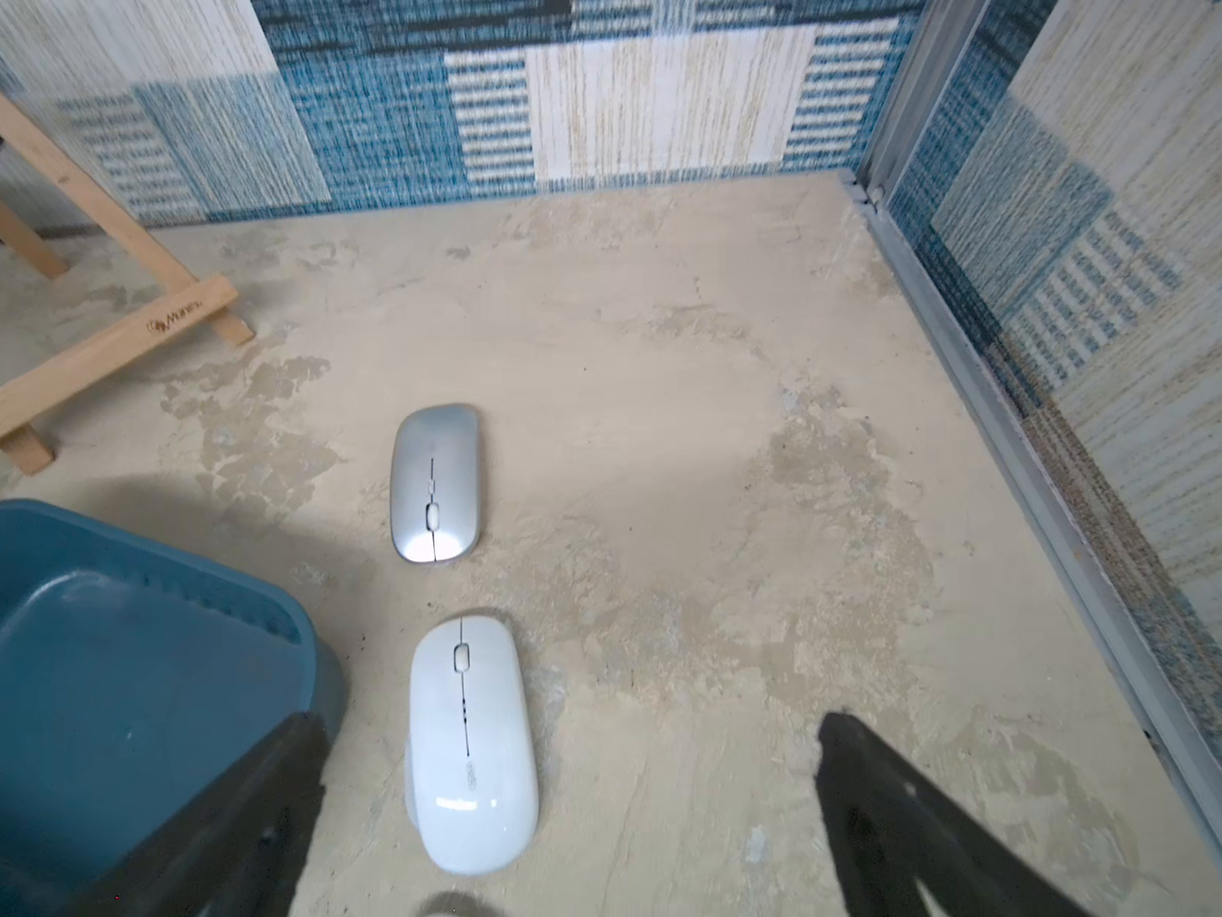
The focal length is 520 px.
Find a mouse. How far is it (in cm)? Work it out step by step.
Position in the image: (469, 740)
Edges: (407, 751), (530, 739)
Span in pixels = √((530 − 407)² + (751 − 739)²) = 124 px
True span ≈ 6.0 cm
Distance = focal length × true span / span in pixels = 520 × 6.0 / 124 = 25.2 cm
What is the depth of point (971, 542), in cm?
32.0
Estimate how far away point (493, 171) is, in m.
0.521
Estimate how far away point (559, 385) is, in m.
0.393
